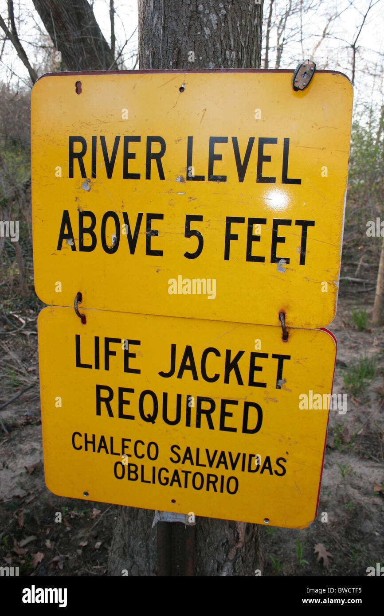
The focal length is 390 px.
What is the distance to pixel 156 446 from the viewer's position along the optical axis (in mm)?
1278

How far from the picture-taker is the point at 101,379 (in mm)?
1290

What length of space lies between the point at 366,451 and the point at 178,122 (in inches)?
127

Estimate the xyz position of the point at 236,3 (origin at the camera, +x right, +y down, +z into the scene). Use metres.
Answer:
(0.15, -1.06, 1.36)

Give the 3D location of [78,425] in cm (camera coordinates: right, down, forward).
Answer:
(-39, 40, 133)

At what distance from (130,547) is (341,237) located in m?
1.69

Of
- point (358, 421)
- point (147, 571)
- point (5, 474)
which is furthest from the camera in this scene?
point (358, 421)

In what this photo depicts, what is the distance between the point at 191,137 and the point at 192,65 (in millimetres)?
434

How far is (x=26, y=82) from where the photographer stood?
5.62m

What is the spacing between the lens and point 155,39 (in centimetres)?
141

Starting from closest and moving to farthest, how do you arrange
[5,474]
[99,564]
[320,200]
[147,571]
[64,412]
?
[320,200] → [64,412] → [147,571] → [99,564] → [5,474]

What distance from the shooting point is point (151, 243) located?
3.90 feet

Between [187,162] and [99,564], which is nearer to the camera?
[187,162]

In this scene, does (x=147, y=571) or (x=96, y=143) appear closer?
(x=96, y=143)

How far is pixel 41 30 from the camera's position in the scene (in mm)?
4891

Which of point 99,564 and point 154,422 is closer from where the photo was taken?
point 154,422

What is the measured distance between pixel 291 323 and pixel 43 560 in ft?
7.62

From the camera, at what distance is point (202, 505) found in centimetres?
128

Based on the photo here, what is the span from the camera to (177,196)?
116 centimetres

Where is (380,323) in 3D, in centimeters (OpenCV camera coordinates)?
(280, 23, 578)

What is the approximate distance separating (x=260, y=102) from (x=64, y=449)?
128 centimetres

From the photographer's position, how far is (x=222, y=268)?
1156mm

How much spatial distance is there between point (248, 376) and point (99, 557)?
6.54 feet
